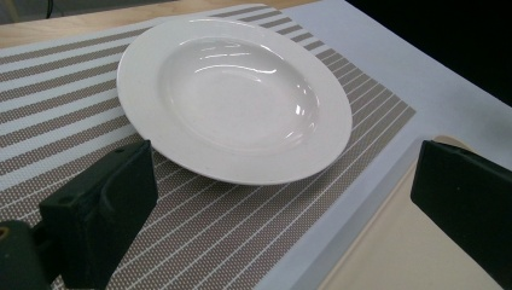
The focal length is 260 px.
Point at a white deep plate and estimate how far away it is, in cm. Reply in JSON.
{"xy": [233, 99], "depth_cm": 26.7}
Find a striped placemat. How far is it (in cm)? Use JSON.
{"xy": [222, 228], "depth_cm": 19.0}
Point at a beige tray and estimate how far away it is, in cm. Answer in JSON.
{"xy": [402, 256], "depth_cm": 21.1}
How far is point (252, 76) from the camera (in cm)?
29.4
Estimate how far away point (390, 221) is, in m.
0.23
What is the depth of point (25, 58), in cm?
23.7
